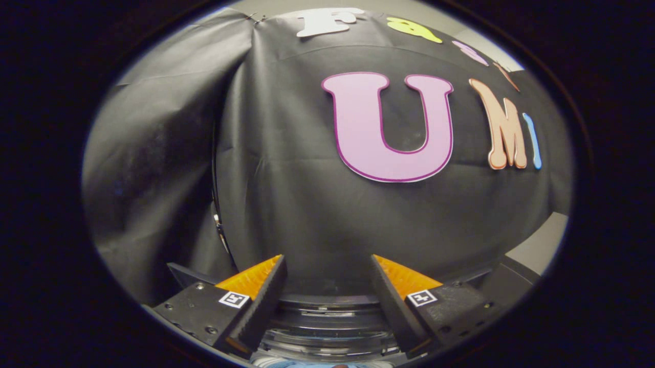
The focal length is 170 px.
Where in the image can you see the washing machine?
[327, 327]

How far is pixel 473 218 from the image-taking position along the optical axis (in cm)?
32.0

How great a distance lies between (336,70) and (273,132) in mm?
232

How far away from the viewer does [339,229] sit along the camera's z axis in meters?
0.369

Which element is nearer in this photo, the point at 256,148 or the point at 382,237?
the point at 256,148

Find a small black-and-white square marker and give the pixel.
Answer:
[234, 299]

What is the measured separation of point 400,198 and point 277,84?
16.90 inches

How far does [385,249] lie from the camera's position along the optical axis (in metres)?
0.366

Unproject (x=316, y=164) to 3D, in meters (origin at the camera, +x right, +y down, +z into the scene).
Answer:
(-0.033, -0.064, 0.354)

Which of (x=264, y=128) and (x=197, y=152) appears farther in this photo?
(x=264, y=128)

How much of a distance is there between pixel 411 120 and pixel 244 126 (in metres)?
0.353

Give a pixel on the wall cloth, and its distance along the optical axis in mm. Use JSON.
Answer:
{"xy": [286, 194], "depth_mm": 357}

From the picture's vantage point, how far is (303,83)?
1.044 ft

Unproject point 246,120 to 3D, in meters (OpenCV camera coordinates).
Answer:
(-0.181, -0.171, 0.295)

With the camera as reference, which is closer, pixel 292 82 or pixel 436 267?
pixel 292 82

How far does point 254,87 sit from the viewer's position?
294mm

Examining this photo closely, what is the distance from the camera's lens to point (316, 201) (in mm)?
363

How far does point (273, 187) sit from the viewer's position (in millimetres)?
351

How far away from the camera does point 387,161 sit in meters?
0.333

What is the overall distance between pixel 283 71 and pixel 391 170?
1.295 feet
